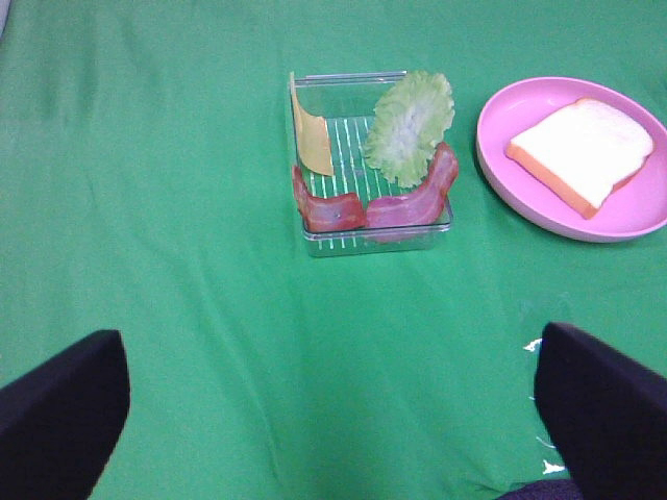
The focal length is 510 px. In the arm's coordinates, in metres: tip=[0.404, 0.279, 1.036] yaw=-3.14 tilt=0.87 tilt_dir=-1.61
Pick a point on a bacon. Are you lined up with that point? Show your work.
Bacon: at (337, 213)
Spot straight below the gripper: (301, 464)
Gap right in the picture ≈ 0.026 m
Gap up in the picture ≈ 0.221 m
Picture right, in the arm's axes = (cos(yaw), sin(yaw)) = (cos(-3.14), sin(-3.14)) = (-1.000, -0.002)
Picture up, in the arm's axes = (-sin(yaw), cos(yaw)) = (0.002, -1.000)
Move = gap right * picture right + gap up * picture up = 0.026 * (-1.000, -0.002) + 0.221 * (0.002, -1.000) = (-0.026, -0.221) m
Goal = tip + move = (0.404, 0.279) + (-0.026, -0.221) = (0.378, 0.058) m
Length of the move = sqrt((-0.026)^2 + (-0.221)^2) = 0.223 m
Lined up (within 0.02 m)? 0.223 >= 0.02, so no
